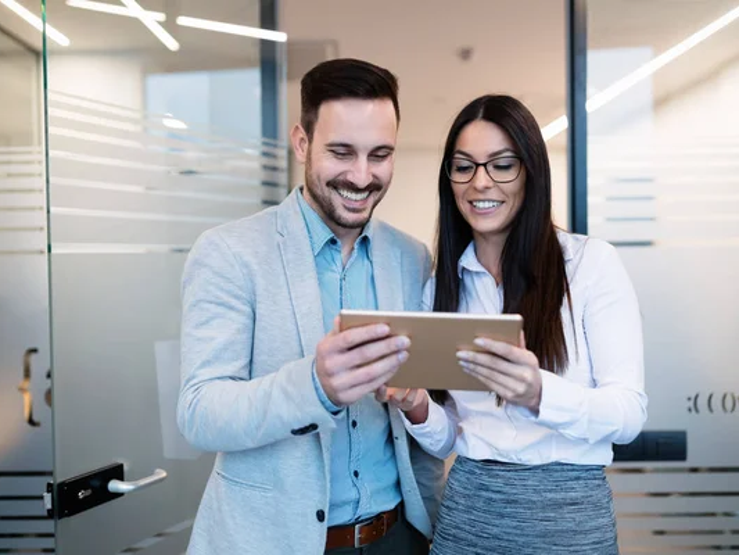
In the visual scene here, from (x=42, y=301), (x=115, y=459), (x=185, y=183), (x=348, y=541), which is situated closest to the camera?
(x=348, y=541)

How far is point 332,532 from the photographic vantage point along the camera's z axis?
162 centimetres

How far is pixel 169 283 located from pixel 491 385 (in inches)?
60.1

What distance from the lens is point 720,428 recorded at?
2.59 m

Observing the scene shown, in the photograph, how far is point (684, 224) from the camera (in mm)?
2622

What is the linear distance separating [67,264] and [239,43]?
140 cm

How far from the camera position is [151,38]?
8.22 feet

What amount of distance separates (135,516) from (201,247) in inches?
45.3

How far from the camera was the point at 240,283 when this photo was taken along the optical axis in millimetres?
1576

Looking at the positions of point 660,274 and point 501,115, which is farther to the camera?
point 660,274

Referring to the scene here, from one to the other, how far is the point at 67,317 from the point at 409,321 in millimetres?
1272

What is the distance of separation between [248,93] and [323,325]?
1682mm

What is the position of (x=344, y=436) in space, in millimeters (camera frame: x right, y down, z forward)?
(-62, 395, 1684)

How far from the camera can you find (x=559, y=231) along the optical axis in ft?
5.89

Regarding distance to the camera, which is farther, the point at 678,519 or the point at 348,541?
the point at 678,519

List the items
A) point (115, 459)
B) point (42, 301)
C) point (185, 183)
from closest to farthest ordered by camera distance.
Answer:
point (115, 459), point (185, 183), point (42, 301)

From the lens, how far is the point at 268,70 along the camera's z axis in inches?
121

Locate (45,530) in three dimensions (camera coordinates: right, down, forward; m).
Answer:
(-1.51, 1.17, 3.11)

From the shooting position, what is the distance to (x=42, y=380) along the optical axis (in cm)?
313

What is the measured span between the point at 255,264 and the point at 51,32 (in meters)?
1.11

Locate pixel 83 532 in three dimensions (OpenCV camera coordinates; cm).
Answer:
(-84, 75, 198)

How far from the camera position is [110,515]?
213 centimetres
